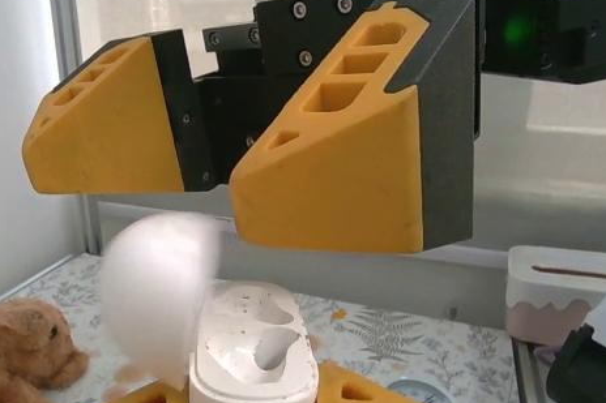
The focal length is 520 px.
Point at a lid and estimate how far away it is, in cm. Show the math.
Location: (158, 271)
Edges: (100, 276), (203, 305)
Size in the image = √((203 − 100)² + (305 − 276)²) = 107 px
Physical size ≈ 1.7 cm
Distance = focal length × physical size ÷ size in the image = 520 × 1.7 ÷ 107 = 8.3 cm
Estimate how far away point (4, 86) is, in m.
0.801
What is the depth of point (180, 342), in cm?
7.5
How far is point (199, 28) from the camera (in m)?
0.811
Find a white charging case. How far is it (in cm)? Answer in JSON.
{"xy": [230, 339], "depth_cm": 8.1}
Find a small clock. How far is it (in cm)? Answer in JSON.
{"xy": [419, 389], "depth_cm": 51.6}
